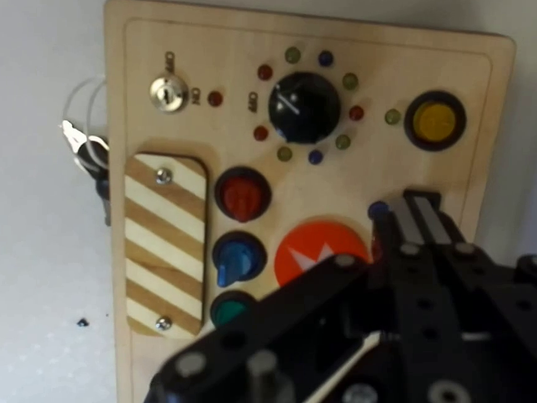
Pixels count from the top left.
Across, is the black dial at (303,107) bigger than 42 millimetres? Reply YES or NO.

NO.

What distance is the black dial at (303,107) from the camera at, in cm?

About 16.2 centimetres.

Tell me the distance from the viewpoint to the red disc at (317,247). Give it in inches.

7.3 inches from the camera.

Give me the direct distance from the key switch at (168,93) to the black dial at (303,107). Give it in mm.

Estimated: 51 millimetres.

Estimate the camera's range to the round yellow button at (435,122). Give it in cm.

The camera is 16.9 centimetres from the round yellow button at (435,122).

